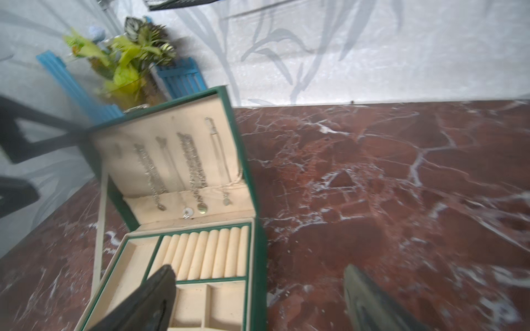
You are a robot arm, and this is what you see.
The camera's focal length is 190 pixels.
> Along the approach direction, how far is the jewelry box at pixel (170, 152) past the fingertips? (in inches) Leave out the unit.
7.0
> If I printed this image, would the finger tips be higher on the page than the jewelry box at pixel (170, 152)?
no
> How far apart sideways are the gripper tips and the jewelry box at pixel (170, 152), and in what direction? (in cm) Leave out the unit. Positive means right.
-12.6
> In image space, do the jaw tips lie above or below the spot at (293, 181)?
below
